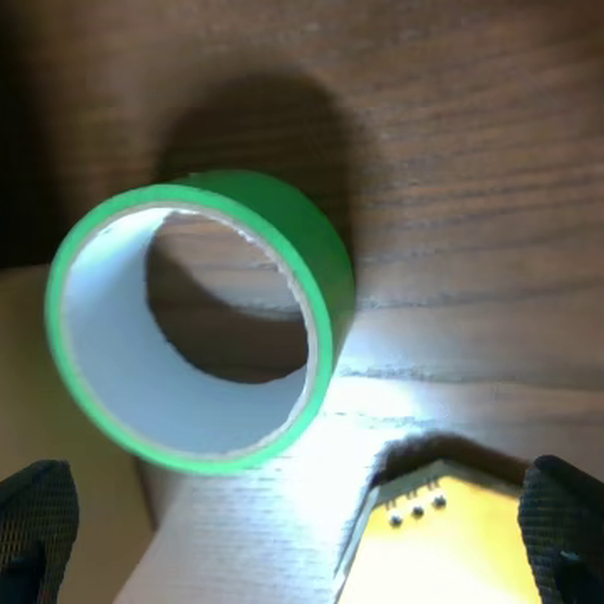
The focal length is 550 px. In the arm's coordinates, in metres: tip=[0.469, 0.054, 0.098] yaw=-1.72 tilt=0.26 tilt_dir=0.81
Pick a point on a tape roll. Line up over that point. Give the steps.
Tape roll: pixel (208, 425)
Where the gripper would land: (351, 344)
Gap right in the picture ≈ -0.048 m
Gap up in the picture ≈ -0.032 m
Picture right, in the arm's axes = (cos(yaw), sin(yaw)) = (cos(-1.72), sin(-1.72)) = (-0.149, -0.989)
Picture up, in the arm's axes = (-sin(yaw), cos(yaw)) = (0.989, -0.149)
Move = gap right * picture right + gap up * picture up = -0.048 * (-0.149, -0.989) + (-0.032) * (0.989, -0.149) = (-0.024, 0.052) m
Target = tip + move = (0.469, 0.054) + (-0.024, 0.052) = (0.445, 0.106) m
Length of the move = sqrt((-0.024)^2 + 0.052^2) = 0.057 m
Lined up before moving (within 0.02 m)? 0.057 >= 0.02, so no
